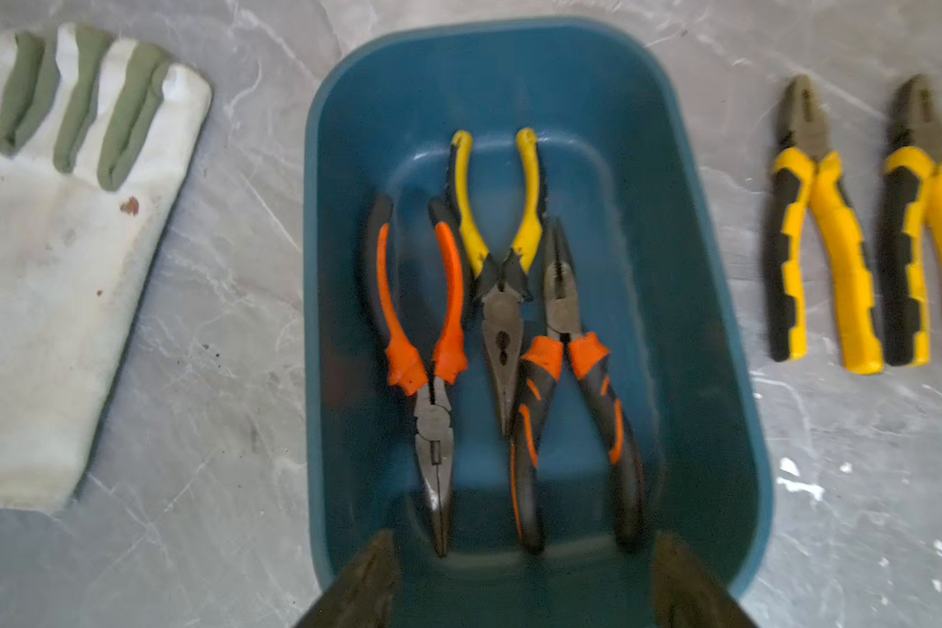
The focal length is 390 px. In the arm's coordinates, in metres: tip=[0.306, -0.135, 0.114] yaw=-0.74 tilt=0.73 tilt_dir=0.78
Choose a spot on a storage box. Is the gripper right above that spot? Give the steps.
Storage box: at (651, 198)
Spot straight below the gripper: (510, 503)
Gap right in the picture ≈ 0.070 m
Gap up in the picture ≈ 0.136 m
Picture right, in the arm's axes = (cos(yaw), sin(yaw)) = (cos(-0.74), sin(-0.74)) = (0.738, -0.674)
Picture up, in the arm's axes = (-sin(yaw), cos(yaw)) = (0.674, 0.738)
Move = gap right * picture right + gap up * picture up = 0.070 * (0.738, -0.674) + 0.136 * (0.674, 0.738) = (0.143, 0.053) m
Target = tip + move = (0.306, -0.135) + (0.143, 0.053) = (0.449, -0.082) m
Distance to move = sqrt(0.143^2 + 0.053^2) = 0.153 m
Lined up (within 0.02 m)? 0.153 >= 0.02, so no
